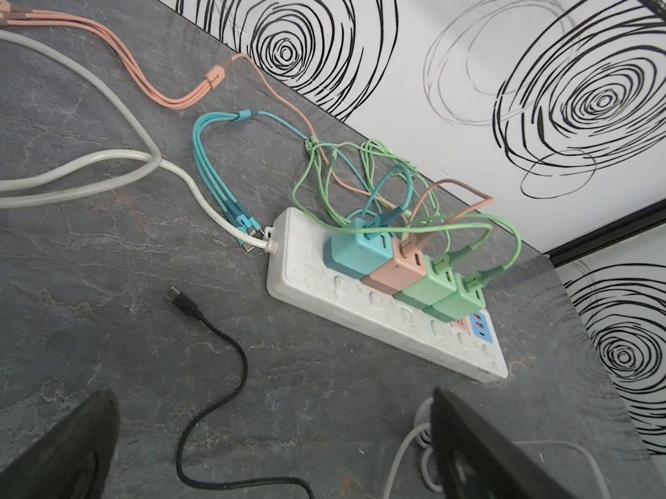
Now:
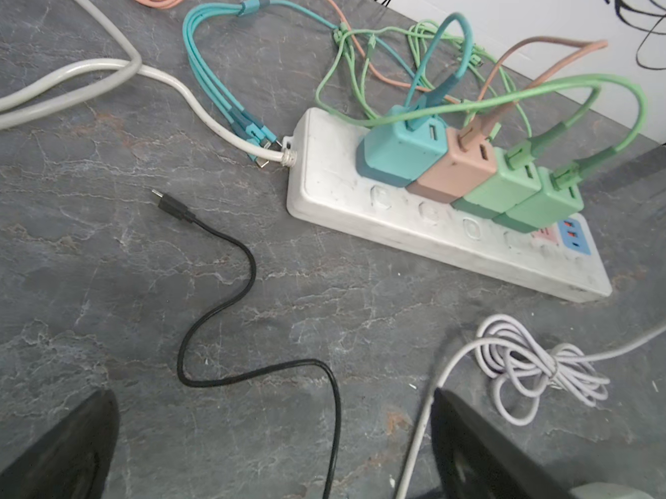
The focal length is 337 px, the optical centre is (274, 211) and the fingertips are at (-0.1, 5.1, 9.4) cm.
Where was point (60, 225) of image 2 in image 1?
[79, 291]
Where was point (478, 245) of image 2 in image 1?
[412, 331]
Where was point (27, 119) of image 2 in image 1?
[65, 199]
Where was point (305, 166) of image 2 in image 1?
[285, 256]
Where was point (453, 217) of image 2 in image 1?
[394, 306]
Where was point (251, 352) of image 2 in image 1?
[234, 416]
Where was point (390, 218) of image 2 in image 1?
[348, 304]
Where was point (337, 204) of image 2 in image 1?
[309, 289]
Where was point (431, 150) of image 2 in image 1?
[381, 255]
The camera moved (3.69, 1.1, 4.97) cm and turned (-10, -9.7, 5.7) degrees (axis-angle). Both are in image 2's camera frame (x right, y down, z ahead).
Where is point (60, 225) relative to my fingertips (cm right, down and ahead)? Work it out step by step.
Match in image 1: (79, 291)
Lens distortion: small
Without the rotation = (79, 291) rotated by (10, 9.7, -5.7) degrees = (158, 241)
Parallax in x = 158 - 60 = 98 px
Pixels from centre = 158 - 274 = -116 px
Depth = (focal length * move right - pixels from centre * move ahead) / parallax = (337 * 3.69 - (-116) * 4.97) / 98 = (1243.53 - (-576.52)) / 98 = 1820.05 / 98 = 18.6 cm
Right of the camera = (x - centre x) * depth / focal length = (60 - 274) * 18.6 / 337 = -11.8 cm
Down from the camera = (y - centre y) * depth / focal length = (225 - 211) * 18.6 / 337 = 0.8 cm
From the fingertips = (right, down, depth) - fingertips = (-11.8, 0.8, 18.6) - (-0.1, 5.1, 9.4) = (-11.7, -4.3, 9.2) cm
Between the fingers? no
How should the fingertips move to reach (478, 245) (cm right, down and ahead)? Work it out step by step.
Match in image 1: (412, 331)
Lens distortion: small, but non-square pixels can throw off triangulation
Depth by eye ~ 25.8 cm
Right of the camera ~ 15.6 cm
Down from the camera ~ 2.4 cm
From the fingertips = (right, down, depth) - fingertips = (15.6, 2.4, 25.8) - (-0.1, 5.1, 9.4) = (15.7, -2.7, 16.4) cm
Between the fingers? no
